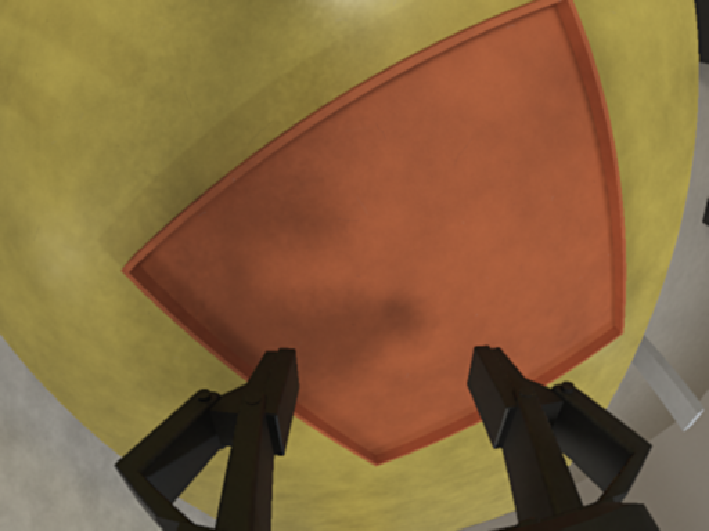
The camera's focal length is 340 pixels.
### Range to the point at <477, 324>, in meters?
0.245 m

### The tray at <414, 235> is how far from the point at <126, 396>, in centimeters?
28.9 cm

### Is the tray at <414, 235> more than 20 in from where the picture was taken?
no

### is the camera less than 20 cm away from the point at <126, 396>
no

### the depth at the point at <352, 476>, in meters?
0.370 m

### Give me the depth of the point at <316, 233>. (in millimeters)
190 mm

